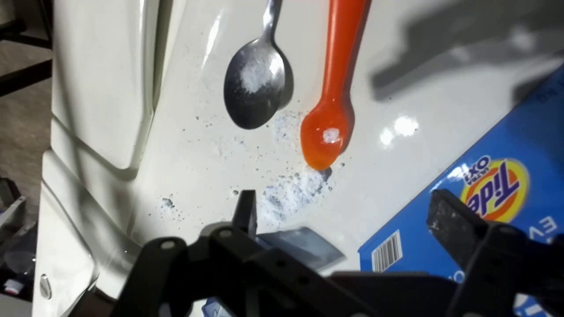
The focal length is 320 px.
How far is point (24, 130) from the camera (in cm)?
144.5
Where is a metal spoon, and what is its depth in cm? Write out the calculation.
Pixel: (255, 76)
Edge pixels: (229, 64), (283, 64)
Span in pixels = 283 - 229 = 54 px
Actual span ≈ 3.6 cm
Depth = focal length · actual span / span in pixels = 320 · 3.6 / 54 = 21.3 cm
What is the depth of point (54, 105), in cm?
34.8
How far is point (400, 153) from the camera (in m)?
0.25
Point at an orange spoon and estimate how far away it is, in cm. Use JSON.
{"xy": [324, 133], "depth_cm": 23.7}
